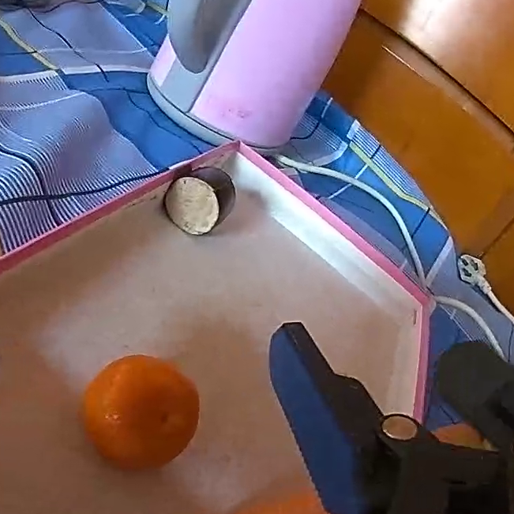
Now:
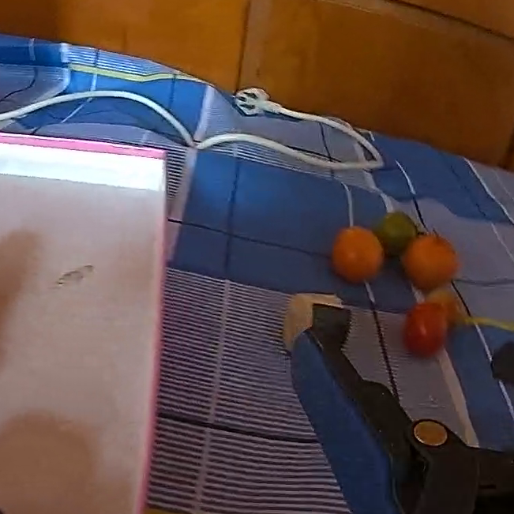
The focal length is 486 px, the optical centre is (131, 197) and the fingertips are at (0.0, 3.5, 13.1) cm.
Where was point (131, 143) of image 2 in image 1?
[393, 263]
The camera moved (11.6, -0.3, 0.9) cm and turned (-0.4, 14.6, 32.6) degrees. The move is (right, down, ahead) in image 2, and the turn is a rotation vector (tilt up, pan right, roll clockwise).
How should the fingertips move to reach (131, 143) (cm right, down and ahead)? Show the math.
Match in image 1: (393, 263)
Lens distortion: too large to triangulate
Depth ≈ 38.6 cm
Right of the camera = (x - centre x) · depth / focal length = (131 - 131) · 38.6 / 486 = 0.0 cm
Down from the camera = (y - centre y) · depth / focal length = (143 - 197) · 38.6 / 486 = -4.3 cm
From the fingertips = (right, down, depth) - fingertips = (0.0, -4.3, 38.6) - (0.0, 3.5, 13.1) = (0.0, -7.8, 25.5) cm
Between the fingers? no
